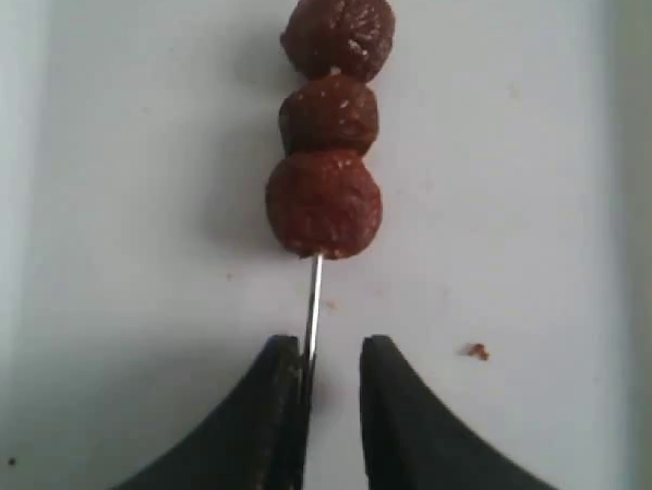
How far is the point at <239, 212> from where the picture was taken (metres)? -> 0.150 m.
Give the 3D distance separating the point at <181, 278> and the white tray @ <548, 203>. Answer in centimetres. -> 10.1 cm.
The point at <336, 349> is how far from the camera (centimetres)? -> 14.2 cm.
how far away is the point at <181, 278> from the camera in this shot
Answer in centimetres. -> 15.0 cm.
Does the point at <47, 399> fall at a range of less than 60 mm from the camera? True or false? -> False.
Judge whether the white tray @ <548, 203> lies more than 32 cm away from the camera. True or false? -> False.
